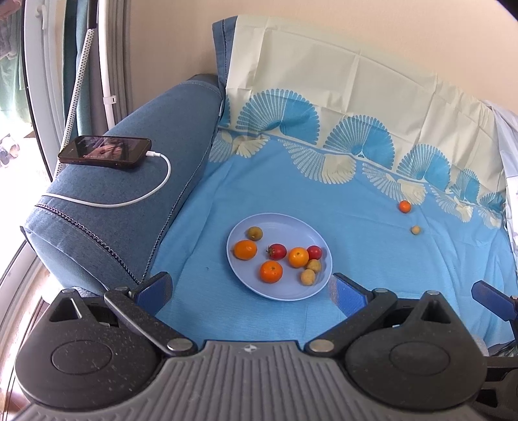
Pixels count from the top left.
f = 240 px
### Is this statement true or false: the plate located at (285, 230) is larger than the small orange fruit located at (299, 256) in real life?
True.

### Would the small orange fruit located at (299, 256) fit inside a box that only just holds the plate located at (285, 230)?
Yes.

